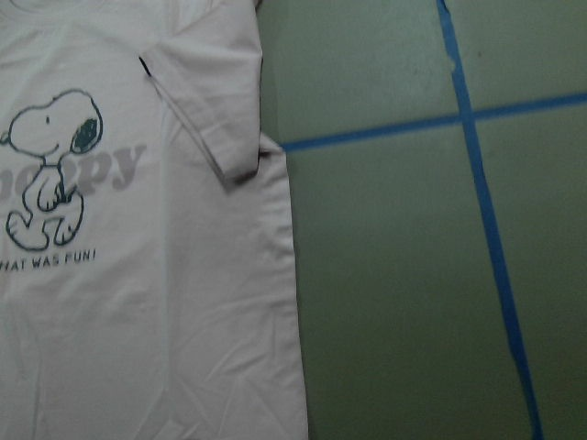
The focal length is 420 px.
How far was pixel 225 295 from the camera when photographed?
36.2cm

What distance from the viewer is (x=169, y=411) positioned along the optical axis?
13.67 inches

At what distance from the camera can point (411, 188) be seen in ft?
1.152

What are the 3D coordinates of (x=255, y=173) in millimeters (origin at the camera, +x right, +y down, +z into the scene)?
(-35, -41, 383)

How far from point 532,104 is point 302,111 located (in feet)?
0.631

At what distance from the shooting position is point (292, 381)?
334 millimetres

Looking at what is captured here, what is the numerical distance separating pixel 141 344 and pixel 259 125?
8.66 inches

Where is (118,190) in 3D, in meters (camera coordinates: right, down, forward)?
(-0.169, -0.027, 0.407)

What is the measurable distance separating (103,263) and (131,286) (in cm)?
3.8

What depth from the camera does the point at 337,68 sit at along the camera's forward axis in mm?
391

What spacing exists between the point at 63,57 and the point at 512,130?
18.04 inches

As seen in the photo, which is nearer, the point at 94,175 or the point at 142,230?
the point at 142,230

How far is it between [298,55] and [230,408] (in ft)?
1.044

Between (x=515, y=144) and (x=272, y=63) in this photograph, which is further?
(x=272, y=63)

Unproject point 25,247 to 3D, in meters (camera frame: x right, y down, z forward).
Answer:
(-0.263, 0.029, 0.413)

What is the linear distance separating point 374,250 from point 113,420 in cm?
26.0

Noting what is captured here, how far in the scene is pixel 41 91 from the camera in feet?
1.502

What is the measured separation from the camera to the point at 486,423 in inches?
11.84

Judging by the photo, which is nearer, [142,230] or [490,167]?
[490,167]

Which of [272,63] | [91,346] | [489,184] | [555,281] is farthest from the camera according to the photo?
[272,63]

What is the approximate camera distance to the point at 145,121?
42.1cm

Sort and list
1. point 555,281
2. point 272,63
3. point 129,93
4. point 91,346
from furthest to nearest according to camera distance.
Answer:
point 129,93 > point 272,63 > point 91,346 > point 555,281

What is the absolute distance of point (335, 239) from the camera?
1.162 feet
